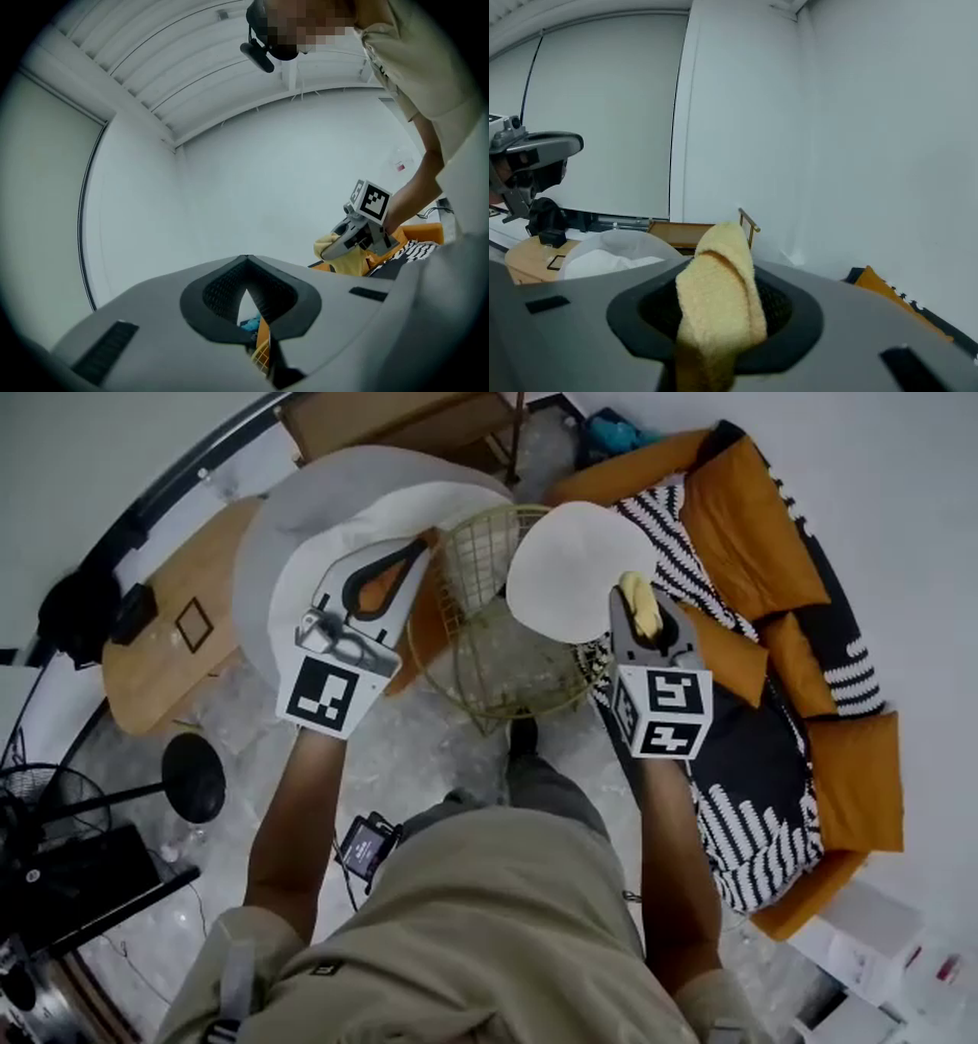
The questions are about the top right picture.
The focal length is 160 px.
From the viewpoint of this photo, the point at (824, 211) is 1.06 m away.
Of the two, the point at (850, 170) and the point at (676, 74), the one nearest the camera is the point at (850, 170).
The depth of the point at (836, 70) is 0.83 m.
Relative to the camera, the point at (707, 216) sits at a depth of 1.22 m.
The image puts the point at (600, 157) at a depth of 1.06 m.
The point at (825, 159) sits 1.05 m from the camera.
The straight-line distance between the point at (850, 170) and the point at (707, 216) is 1.04 m.
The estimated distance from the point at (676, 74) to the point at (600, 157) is 0.97 m.
